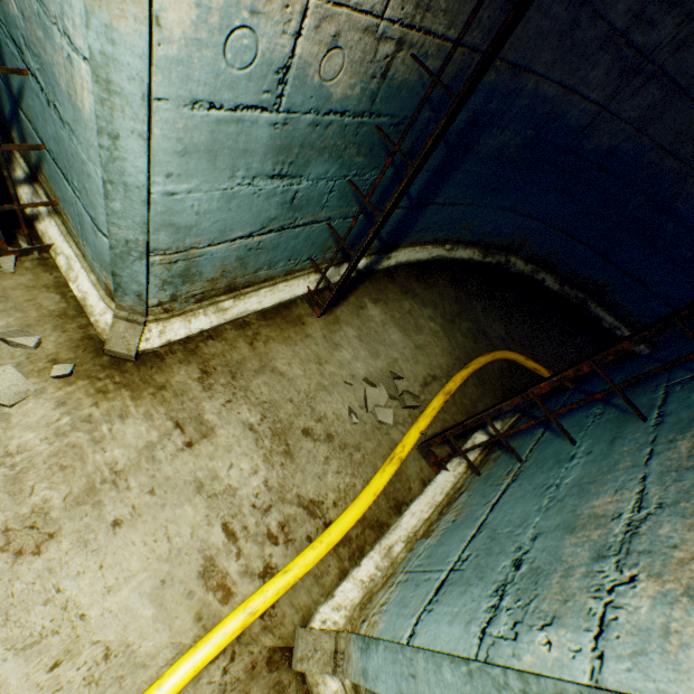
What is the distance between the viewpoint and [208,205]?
1.45m

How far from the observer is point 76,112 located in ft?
3.74

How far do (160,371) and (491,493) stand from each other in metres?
1.79

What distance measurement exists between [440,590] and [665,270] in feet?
14.5

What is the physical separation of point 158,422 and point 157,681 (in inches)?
38.7

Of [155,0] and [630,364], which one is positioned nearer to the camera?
[155,0]

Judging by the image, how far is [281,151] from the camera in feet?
4.79

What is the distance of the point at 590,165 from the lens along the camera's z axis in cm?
319

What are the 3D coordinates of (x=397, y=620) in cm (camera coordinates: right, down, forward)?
(19, 100, 132)

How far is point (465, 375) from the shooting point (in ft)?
9.24

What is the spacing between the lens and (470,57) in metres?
1.72

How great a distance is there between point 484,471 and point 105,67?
2327mm

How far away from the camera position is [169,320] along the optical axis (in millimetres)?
1916

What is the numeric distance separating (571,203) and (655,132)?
752mm

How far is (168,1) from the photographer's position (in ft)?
2.81

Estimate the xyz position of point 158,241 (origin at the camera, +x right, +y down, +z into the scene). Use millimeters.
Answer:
(-769, -431, 1456)

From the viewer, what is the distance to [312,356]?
7.76 ft

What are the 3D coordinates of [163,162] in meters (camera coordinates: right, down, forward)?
(-0.61, -0.61, 1.19)

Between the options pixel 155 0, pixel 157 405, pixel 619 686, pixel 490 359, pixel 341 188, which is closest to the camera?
pixel 619 686

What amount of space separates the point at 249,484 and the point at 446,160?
92.3 inches

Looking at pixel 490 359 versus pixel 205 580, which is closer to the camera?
pixel 205 580

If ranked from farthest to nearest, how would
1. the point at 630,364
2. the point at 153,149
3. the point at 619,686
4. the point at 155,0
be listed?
the point at 630,364 → the point at 153,149 → the point at 155,0 → the point at 619,686

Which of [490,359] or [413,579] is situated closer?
[413,579]
